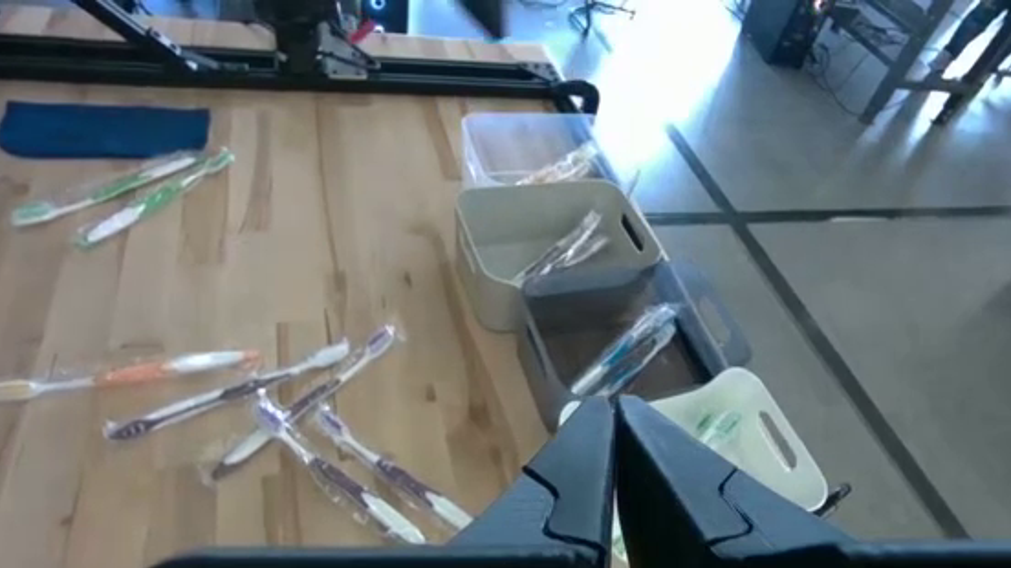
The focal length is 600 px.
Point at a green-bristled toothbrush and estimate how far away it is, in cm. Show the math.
Pixel: (101, 229)
Endpoints: (75, 244), (232, 156)
Size in the image = √((232 - 75)² + (244 - 156)²) = 180 px
Actual size ≈ 18.6 cm
Depth = focal length × actual size / size in the image = 600 × 18.6 / 180 = 62.0 cm
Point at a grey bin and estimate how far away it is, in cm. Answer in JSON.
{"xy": [517, 218], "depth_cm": 66.5}
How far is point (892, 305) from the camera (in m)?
2.190
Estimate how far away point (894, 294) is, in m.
2.236
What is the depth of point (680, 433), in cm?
8.8
